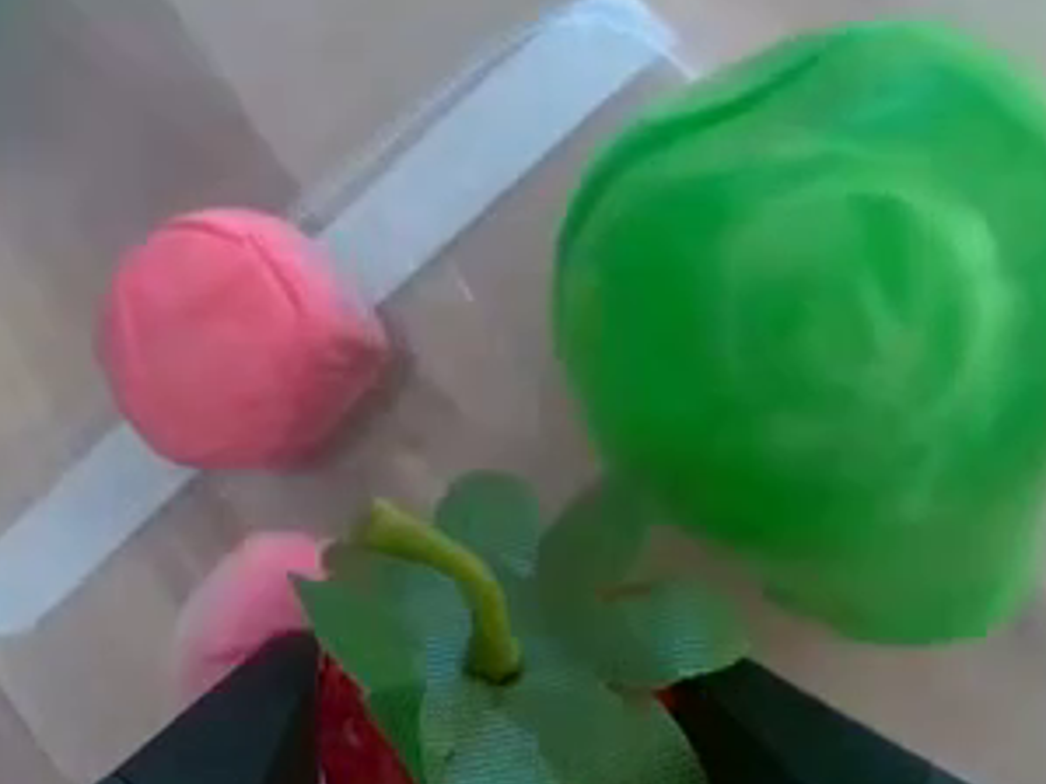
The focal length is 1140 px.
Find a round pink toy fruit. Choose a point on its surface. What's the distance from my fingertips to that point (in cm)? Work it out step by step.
Where the fingertips would meet: pixel (501, 678), depth ≈ 10.9 cm
Round pink toy fruit: pixel (243, 344), depth ≈ 11.9 cm
Ahead = object depth - fingertip depth = 11.9 - 10.9 = 1.0 cm
Right of the fingertips ≈ -2.6 cm
Down from the fingertips ≈ -3.3 cm
Distance = √(ahead² + right² + down²) = √(1.0² + (-2.6)² + (-3.3)²) = 4.3 cm
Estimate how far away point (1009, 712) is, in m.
0.127
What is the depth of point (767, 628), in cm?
13.3
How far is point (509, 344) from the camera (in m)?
0.137
